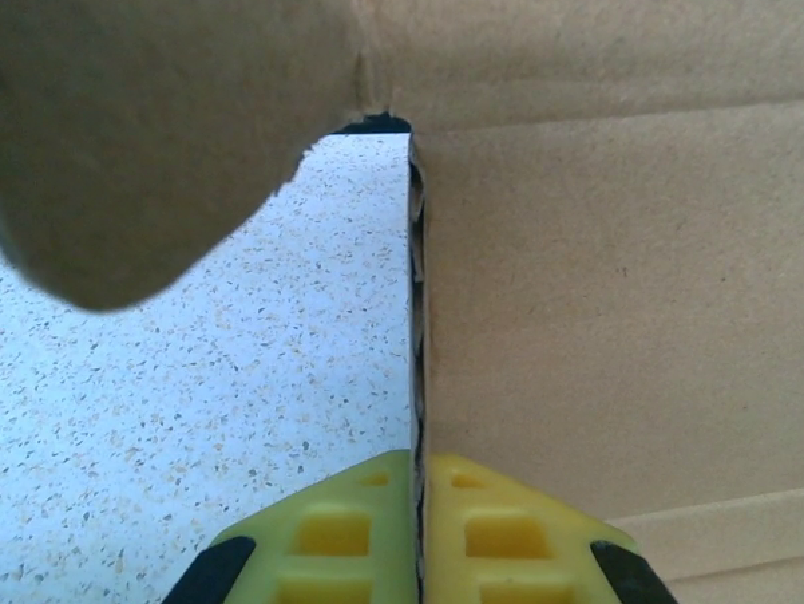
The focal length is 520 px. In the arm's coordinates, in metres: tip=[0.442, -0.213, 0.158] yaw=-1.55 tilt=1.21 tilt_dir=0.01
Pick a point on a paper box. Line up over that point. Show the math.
Paper box: at (629, 307)
Going straight down, the gripper lands: below the picture
Offset right in the picture ≈ 0.045 m
Offset up in the picture ≈ 0.037 m
Picture right, in the arm's axes = (cos(yaw), sin(yaw)) = (cos(-1.55), sin(-1.55)) = (0.021, -1.000)
Picture up, in the arm's axes = (-sin(yaw), cos(yaw)) = (1.000, 0.021)
Move = offset right × picture right + offset up × picture up = 0.045 × (0.021, -1.000) + 0.037 × (1.000, 0.021) = (0.038, -0.044) m
Goal = tip + move = (0.442, -0.213) + (0.038, -0.044) = (0.480, -0.257) m
Distance to move = √(0.038² + (-0.044)²) = 0.058 m
Lined up to begin with (within 0.02 m)? 0.058 ≥ 0.02, so no
